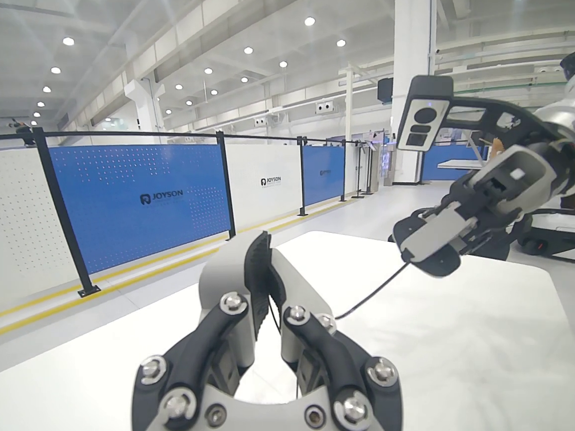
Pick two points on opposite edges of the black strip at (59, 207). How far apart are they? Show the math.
Actual size: about 113.0 cm
Endpoints: (32, 132), (90, 294)
Size in pixels = sqrt((90 - 32)^2 + (294 - 132)^2) = 172 px
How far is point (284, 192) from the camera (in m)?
3.337
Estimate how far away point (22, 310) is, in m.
1.570
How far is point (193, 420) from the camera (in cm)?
5.5
